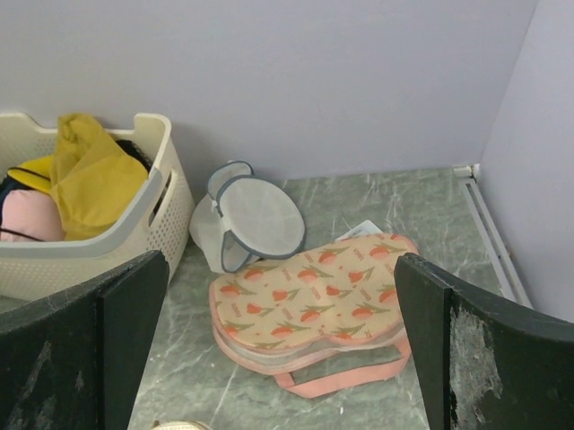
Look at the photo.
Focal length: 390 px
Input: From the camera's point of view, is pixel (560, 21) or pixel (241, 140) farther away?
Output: Pixel (241, 140)
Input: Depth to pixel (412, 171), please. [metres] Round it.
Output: Roughly 0.75 metres
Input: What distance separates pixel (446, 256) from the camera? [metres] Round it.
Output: Roughly 0.63 metres
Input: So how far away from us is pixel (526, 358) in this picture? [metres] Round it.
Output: Roughly 0.06 metres
